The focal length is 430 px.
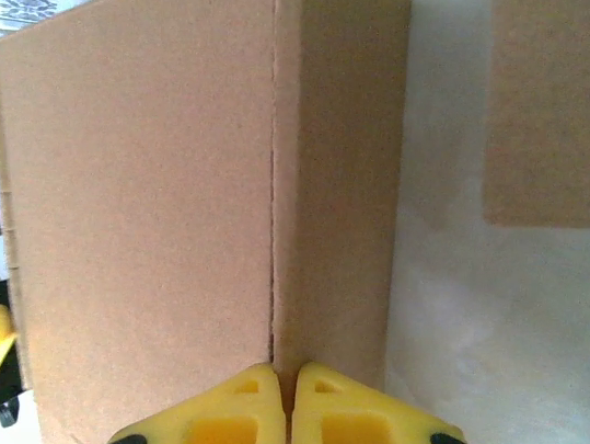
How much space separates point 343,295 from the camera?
10.3 cm

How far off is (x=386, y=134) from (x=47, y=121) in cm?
11.6

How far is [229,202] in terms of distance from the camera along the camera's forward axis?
0.10 metres

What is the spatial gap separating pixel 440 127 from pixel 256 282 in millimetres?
59

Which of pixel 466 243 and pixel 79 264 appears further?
pixel 79 264

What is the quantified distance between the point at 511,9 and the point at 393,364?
9.5 centimetres

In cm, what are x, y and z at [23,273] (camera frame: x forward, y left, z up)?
(18.2, 11.8, -2.2)

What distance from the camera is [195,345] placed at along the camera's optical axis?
112 millimetres

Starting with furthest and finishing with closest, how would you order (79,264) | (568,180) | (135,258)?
(79,264) > (135,258) > (568,180)

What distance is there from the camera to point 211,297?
104 mm

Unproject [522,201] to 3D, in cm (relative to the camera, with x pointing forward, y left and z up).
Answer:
(9.1, -4.8, 0.4)

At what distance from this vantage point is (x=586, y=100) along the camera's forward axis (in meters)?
0.08

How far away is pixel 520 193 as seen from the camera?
9.1 centimetres

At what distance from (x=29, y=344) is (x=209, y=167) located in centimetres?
15.4

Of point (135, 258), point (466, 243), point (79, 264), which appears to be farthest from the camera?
point (79, 264)

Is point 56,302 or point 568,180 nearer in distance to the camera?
point 568,180

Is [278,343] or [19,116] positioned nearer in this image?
[278,343]

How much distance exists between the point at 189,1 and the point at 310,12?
0.101 ft

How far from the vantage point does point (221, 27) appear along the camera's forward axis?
3.52 inches

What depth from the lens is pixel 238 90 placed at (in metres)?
0.09

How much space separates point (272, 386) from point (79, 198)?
10.0 cm

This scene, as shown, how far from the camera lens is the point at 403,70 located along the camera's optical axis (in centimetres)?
11.3

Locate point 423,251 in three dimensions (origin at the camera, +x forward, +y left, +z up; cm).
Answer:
(11.5, -3.4, -0.8)
